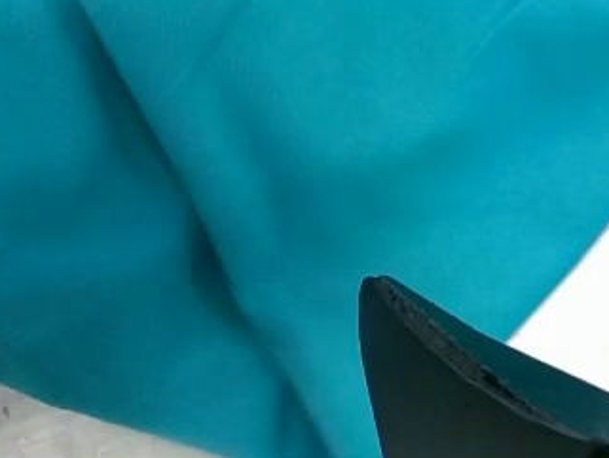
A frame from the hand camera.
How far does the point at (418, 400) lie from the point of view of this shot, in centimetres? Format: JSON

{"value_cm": 11.7}

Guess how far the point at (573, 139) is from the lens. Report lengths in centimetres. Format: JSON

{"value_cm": 22.6}

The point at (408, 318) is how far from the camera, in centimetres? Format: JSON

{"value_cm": 12.2}

